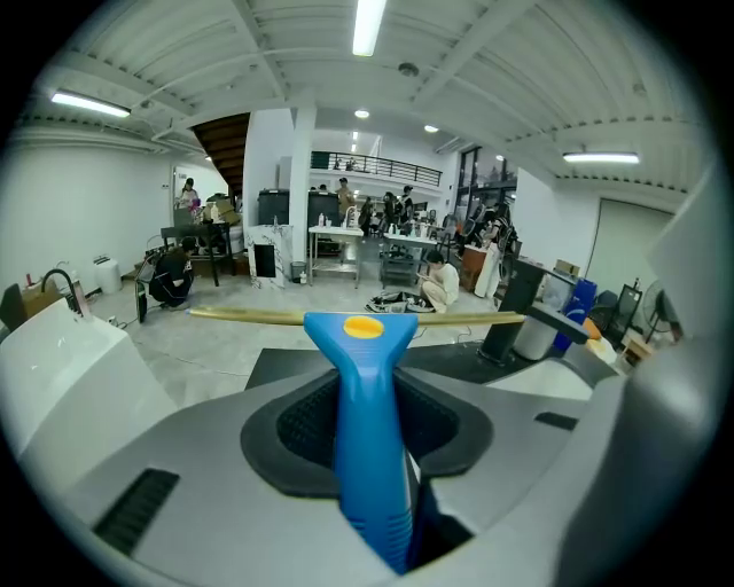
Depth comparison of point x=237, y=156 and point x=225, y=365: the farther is point x=237, y=156.
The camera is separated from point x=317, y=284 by 7.9 feet.
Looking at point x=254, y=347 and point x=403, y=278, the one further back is point x=403, y=278.
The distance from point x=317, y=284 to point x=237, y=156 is 10.8 feet.
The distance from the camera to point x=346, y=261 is 9.2 feet.
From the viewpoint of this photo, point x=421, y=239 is 8.1 feet away.
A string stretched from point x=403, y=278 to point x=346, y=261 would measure 3.2 feet.
